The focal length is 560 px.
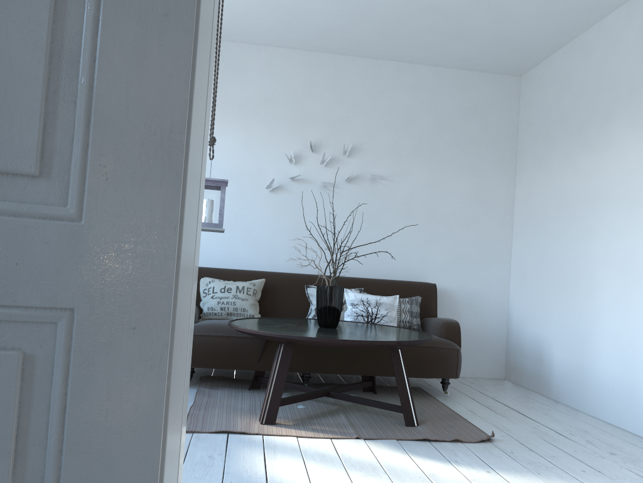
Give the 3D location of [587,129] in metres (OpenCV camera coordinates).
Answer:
(1.96, -0.90, 4.10)

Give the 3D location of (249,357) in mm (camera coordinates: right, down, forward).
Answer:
(-492, 723, 3813)

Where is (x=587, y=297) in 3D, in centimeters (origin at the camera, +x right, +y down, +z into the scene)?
(189, 32, 396)

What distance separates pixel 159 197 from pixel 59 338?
22 centimetres

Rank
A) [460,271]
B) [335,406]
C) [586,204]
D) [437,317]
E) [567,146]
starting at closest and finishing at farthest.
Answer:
[335,406], [586,204], [567,146], [437,317], [460,271]

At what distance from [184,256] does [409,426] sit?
2.60 m

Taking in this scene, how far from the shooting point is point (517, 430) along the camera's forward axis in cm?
328

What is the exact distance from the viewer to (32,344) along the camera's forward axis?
721 millimetres

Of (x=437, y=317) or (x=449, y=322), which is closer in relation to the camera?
(x=449, y=322)

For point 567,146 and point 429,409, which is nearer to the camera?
point 429,409

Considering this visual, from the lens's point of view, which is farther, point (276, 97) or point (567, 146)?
point (276, 97)

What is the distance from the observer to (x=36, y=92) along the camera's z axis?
0.72 metres

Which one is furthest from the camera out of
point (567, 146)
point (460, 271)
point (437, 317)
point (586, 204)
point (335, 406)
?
point (460, 271)

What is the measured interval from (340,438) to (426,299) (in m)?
2.10

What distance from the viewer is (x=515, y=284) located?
16.5ft

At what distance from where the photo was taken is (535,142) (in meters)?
4.85

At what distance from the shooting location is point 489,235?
5.11 metres

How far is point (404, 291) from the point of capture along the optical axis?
473 cm

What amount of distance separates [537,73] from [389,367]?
115 inches

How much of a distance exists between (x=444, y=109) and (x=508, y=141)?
2.20 feet

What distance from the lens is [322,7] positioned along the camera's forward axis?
4.13 metres

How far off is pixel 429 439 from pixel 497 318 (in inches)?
95.9

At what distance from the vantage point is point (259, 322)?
3.61 m
